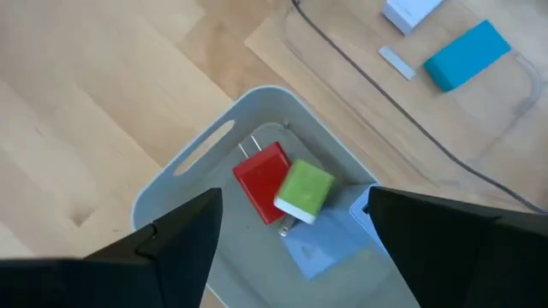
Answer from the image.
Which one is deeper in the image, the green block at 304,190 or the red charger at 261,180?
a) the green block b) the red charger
b
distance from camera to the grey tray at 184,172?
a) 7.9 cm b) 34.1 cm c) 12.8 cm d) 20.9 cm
d
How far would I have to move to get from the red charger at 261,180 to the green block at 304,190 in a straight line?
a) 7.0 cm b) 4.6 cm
b
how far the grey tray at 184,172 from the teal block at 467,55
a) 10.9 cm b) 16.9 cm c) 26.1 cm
c
